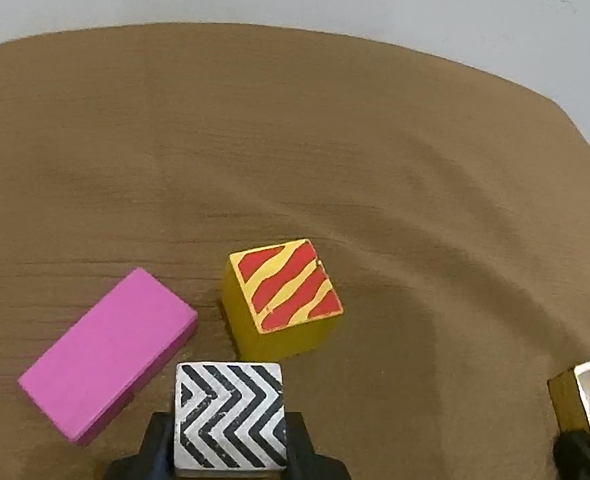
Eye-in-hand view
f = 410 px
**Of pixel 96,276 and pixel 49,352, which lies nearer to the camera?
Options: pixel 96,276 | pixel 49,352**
pixel 49,352

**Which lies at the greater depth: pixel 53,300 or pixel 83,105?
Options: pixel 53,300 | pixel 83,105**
pixel 83,105

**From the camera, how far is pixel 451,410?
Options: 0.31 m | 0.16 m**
0.16 m

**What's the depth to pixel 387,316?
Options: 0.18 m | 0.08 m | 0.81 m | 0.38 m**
0.18 m

